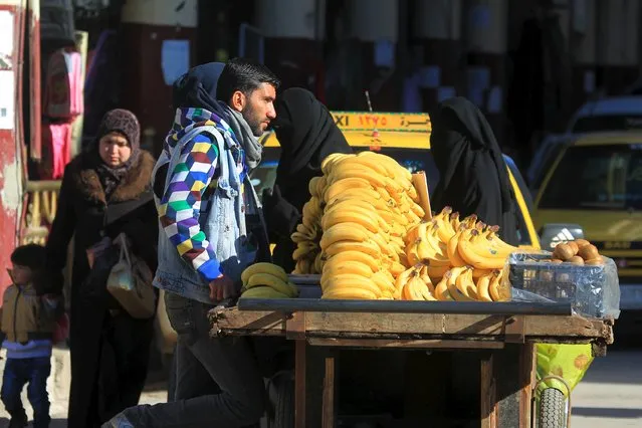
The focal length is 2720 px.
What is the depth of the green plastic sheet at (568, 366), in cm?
1242.0
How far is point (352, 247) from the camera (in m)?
10.455
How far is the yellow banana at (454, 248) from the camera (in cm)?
1067.2
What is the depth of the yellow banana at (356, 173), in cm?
1107.0
